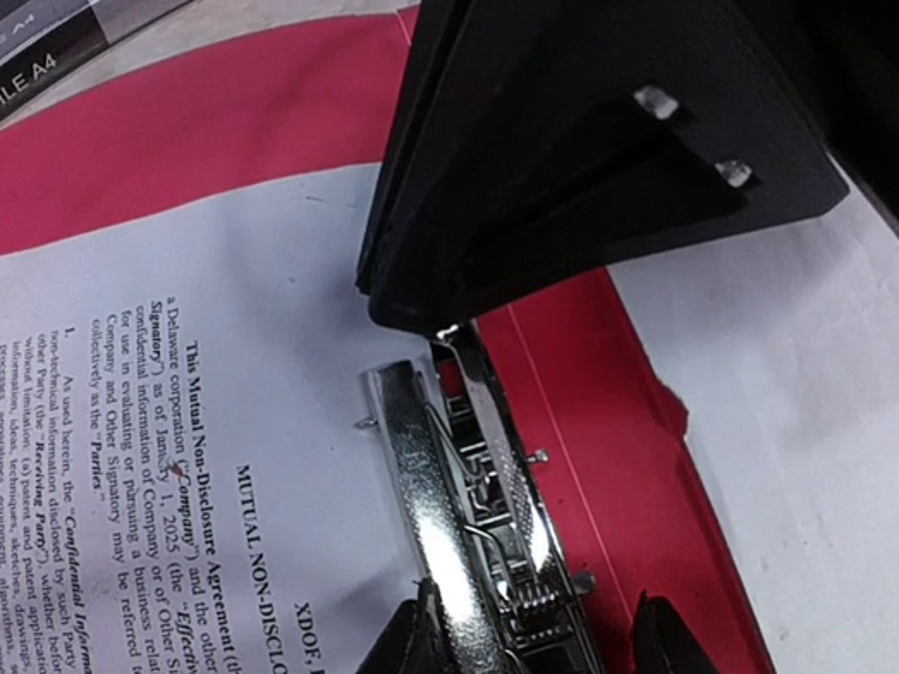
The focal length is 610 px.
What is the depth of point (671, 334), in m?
0.133
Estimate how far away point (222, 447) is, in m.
0.107
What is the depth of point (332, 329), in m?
0.119
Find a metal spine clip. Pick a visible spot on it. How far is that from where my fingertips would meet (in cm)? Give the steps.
Where the fingertips would meet: pixel (531, 630), depth ≈ 9.4 cm
Metal spine clip: pixel (518, 640), depth ≈ 9.1 cm
Ahead = object depth − fingertip depth = 9.1 − 9.4 = -0.3 cm
Right of the fingertips ≈ -0.2 cm
Down from the fingertips ≈ 0.0 cm
Distance = √(ahead² + right² + down²) = √((-0.3)² + (-0.2)² + 0.0²) = 0.4 cm
